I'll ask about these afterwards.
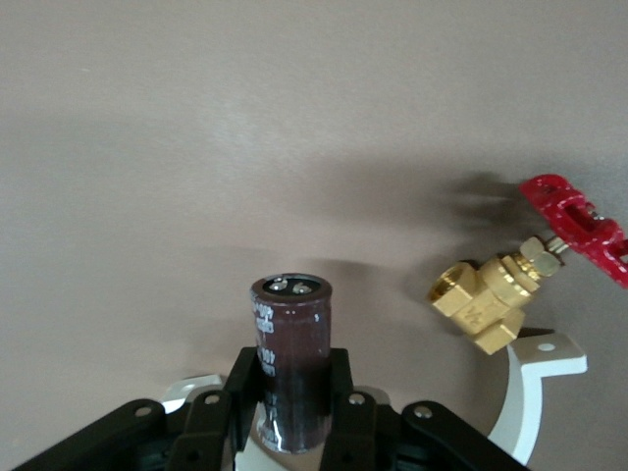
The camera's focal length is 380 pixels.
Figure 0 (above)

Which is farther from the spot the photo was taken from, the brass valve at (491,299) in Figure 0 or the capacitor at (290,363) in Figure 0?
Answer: The brass valve is the farther one.
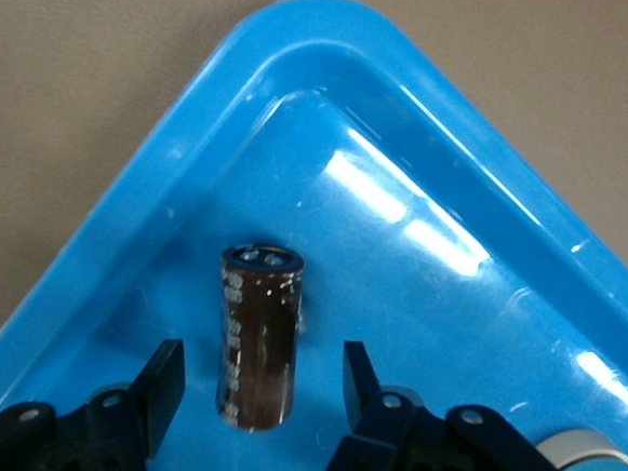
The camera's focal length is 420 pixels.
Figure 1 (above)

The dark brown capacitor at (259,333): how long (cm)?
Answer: 6.5 centimetres, roughly.
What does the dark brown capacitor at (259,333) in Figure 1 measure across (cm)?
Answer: Maybe 2.4 centimetres.
